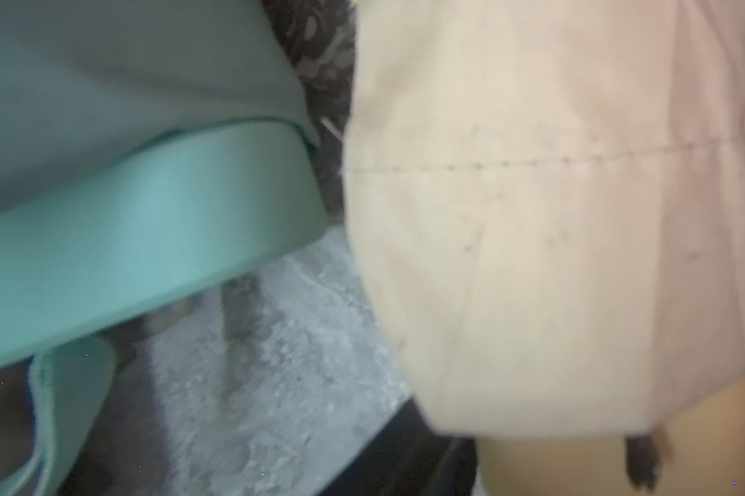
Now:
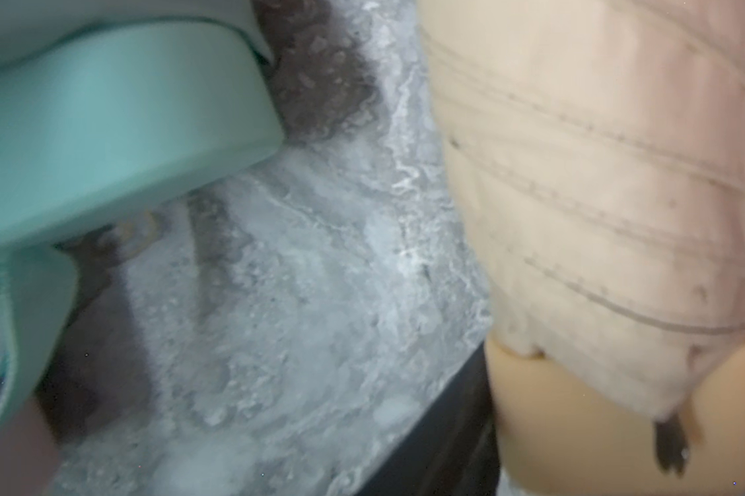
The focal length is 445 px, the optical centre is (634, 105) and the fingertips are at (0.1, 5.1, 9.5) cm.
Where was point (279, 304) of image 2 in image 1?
[305, 383]
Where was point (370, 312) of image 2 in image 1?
[396, 394]
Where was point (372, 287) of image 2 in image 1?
[400, 368]
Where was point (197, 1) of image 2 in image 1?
[260, 101]
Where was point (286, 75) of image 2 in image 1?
[328, 155]
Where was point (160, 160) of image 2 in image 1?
[218, 265]
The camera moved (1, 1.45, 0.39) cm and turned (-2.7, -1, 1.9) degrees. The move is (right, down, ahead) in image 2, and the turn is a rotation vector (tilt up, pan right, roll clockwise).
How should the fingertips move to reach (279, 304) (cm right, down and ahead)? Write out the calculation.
Same point in image 1: (305, 383)
Lens distortion: small, but non-square pixels can throw off triangulation
Estimated depth ≈ 10.4 cm
Right of the camera ≈ -8.3 cm
Down from the camera ≈ 4.4 cm
Offset = (right, down, depth) - fingertips = (-8.3, 4.4, 10.4) - (0.1, 5.1, 9.5) = (-8.4, -0.7, 0.9) cm
If I closed now, would that point be between the fingertips? no
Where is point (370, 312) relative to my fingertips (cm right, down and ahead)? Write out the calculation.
Same point in image 1: (396, 394)
Lens distortion: small, but non-square pixels can throw off triangulation
Estimated depth ≈ 10.4 cm
Right of the camera ≈ -6.2 cm
Down from the camera ≈ 4.5 cm
Offset = (right, down, depth) - fingertips = (-6.2, 4.5, 10.4) - (0.1, 5.1, 9.5) = (-6.3, -0.6, 0.9) cm
If I closed now, would that point be between the fingertips? no
